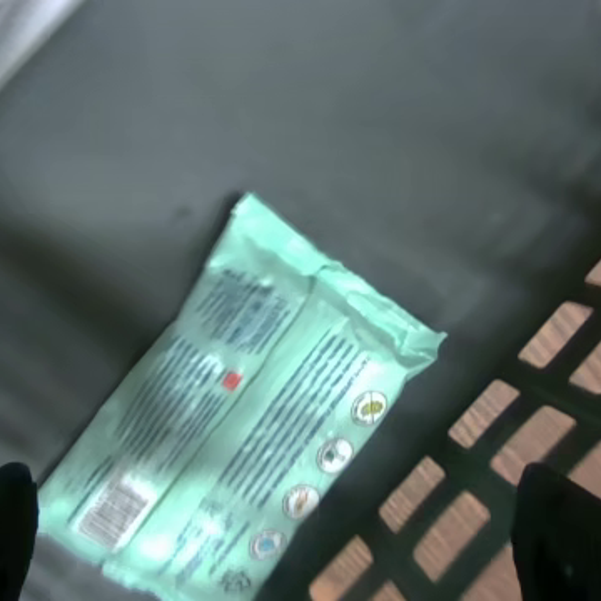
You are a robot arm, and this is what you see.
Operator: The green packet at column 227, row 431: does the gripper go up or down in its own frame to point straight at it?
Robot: Down.
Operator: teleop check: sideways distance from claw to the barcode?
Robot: 5.1cm to the left.
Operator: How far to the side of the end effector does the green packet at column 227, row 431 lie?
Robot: 1.2cm to the left.
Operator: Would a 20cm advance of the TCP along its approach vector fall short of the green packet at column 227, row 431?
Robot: No.
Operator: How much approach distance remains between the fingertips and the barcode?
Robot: Around 6.1cm.
